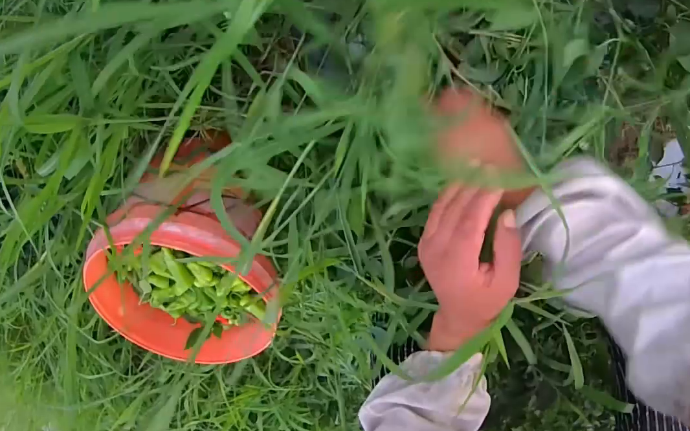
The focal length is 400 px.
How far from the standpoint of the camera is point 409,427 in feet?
1.098

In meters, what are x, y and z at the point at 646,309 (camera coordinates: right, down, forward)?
(0.212, 0.077, 0.223)

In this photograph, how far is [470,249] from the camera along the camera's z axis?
281 mm

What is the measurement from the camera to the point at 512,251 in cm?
29.4

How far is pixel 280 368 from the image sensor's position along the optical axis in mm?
1048

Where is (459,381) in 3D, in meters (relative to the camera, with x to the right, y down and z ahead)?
(0.097, 0.155, 0.332)

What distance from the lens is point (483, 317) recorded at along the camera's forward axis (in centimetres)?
31.7

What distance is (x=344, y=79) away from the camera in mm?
409

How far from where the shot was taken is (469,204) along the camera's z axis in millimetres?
286

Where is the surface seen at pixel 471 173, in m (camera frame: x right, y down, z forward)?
(0.101, -0.033, 0.307)

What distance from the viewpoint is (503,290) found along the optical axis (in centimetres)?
30.3

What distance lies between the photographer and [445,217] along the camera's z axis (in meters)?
0.303
